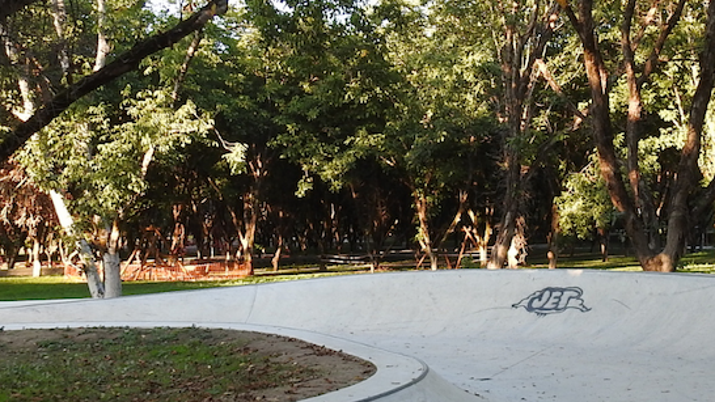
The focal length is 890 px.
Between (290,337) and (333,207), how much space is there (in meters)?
27.2

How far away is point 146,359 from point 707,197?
13439 millimetres

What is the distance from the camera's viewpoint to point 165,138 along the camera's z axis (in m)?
21.4

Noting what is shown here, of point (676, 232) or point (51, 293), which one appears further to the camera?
point (51, 293)

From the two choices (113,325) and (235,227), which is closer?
(113,325)

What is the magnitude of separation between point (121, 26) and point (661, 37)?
1279cm

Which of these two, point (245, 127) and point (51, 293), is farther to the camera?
point (245, 127)

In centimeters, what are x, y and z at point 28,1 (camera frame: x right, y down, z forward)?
(-254, -155, 757)

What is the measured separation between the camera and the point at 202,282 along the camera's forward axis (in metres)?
30.4

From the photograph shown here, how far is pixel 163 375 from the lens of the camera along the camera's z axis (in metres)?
10.1

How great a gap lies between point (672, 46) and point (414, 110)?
8343 mm

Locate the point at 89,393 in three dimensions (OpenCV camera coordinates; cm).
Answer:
(-261, 193, 919)

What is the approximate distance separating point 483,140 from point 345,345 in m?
19.9

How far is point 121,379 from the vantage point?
9.97 meters

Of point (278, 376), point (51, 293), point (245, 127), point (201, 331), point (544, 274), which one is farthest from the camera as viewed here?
point (245, 127)

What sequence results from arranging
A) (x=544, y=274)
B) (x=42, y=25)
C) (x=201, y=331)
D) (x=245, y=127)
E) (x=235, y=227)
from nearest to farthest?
1. (x=201, y=331)
2. (x=544, y=274)
3. (x=42, y=25)
4. (x=245, y=127)
5. (x=235, y=227)

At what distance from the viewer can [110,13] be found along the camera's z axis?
71.9 feet

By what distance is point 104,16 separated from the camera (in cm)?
2054

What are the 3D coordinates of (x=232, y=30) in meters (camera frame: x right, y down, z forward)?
(-4.22, -5.89, 32.51)

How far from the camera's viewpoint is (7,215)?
3024cm

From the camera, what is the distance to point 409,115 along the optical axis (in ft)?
94.6

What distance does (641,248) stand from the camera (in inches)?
755

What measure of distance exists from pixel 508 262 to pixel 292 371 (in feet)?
62.0
